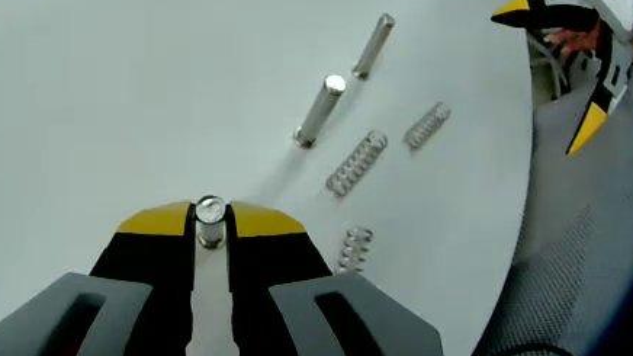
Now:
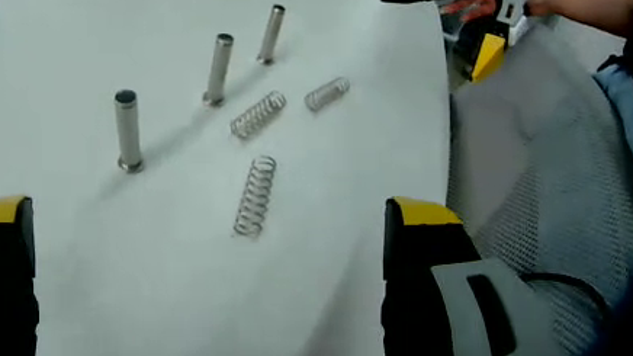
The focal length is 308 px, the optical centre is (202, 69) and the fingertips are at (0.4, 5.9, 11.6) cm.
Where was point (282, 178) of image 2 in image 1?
[378, 244]
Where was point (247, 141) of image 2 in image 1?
[342, 199]
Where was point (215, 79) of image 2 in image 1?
[314, 121]
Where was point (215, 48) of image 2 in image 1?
[319, 94]
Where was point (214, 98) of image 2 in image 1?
[307, 138]
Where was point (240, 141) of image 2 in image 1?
[335, 200]
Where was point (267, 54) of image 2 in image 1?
[365, 67]
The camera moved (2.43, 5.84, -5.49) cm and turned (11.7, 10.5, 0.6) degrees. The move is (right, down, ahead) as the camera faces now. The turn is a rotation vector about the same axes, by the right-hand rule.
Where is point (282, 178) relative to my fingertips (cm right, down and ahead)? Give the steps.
Same point in image 1: (378, 244)
Lens distortion: too large to triangulate
Estimated depth ≈ 18.7 cm
Right of the camera ≈ 5.2 cm
Down from the camera ≈ 7.0 cm
Offset = (right, down, depth) - fingertips = (5.2, 7.0, 18.7) - (0.4, 5.9, 11.6) = (4.8, 1.1, 7.1) cm
Is that point where the fingertips would close? no
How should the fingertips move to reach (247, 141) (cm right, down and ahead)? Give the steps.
Same point in image 1: (342, 199)
Lens distortion: too large to triangulate
Estimated depth ≈ 21.0 cm
Right of the camera ≈ 3.2 cm
Down from the camera ≈ 5.0 cm
Offset = (right, down, depth) - fingertips = (3.2, 5.0, 21.0) - (0.4, 5.9, 11.6) = (2.8, -0.9, 9.4) cm
Is that point where the fingertips would close? no
